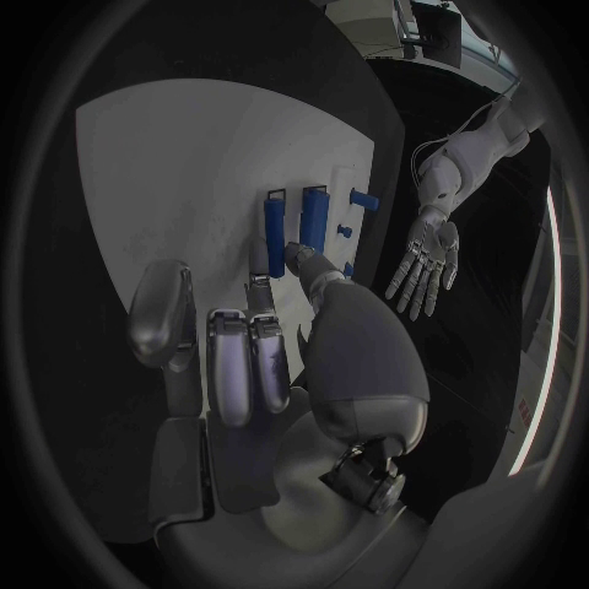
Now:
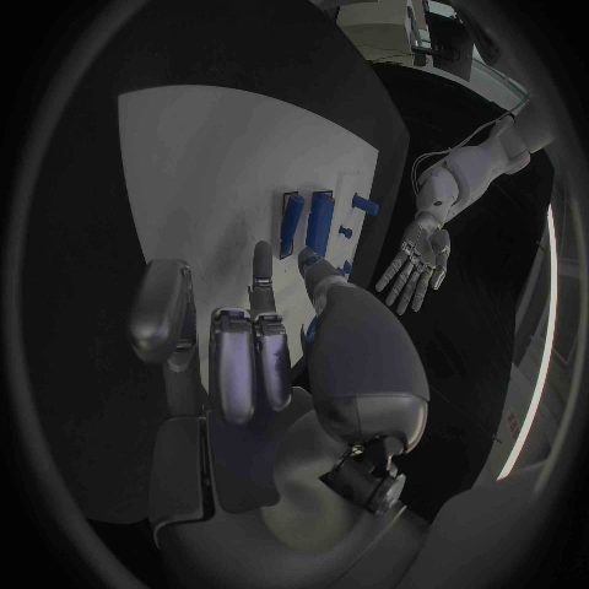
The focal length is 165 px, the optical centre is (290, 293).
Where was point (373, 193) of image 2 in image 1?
[371, 187]
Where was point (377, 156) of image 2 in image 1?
[373, 148]
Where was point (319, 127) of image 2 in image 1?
[307, 116]
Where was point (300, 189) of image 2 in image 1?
[289, 185]
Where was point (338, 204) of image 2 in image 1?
[334, 200]
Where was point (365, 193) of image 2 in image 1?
[362, 187]
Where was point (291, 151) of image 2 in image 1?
[276, 144]
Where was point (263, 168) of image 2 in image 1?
[244, 165]
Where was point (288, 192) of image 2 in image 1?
[276, 190]
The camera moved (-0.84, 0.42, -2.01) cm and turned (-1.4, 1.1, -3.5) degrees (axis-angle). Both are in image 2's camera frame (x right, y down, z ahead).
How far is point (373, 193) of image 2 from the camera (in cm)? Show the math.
Match in image 1: (371, 187)
Lens distortion: too large to triangulate
Depth by eye: about 33.4 cm
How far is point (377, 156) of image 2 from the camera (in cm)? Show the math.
Match in image 1: (373, 148)
Lens distortion: too large to triangulate
Depth by eye: about 27.7 cm
